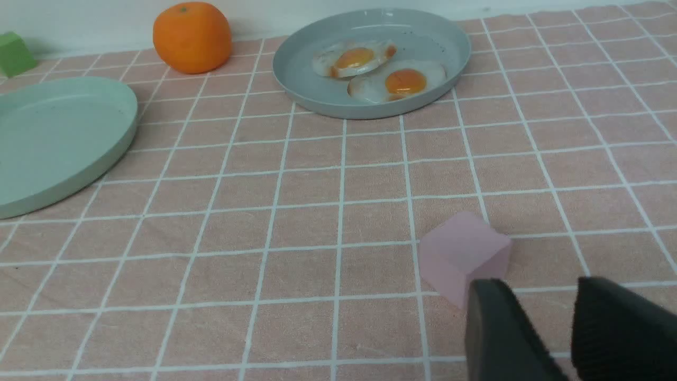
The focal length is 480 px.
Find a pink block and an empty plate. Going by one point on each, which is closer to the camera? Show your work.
Pink block: pixel (459, 253), depth: about 26.8 cm
Empty plate: pixel (53, 137), depth: about 46.2 cm
Depths: 26.8 < 46.2
Closer: pink block
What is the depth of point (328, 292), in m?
0.30
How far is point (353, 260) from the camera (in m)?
0.32
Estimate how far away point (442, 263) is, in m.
0.27
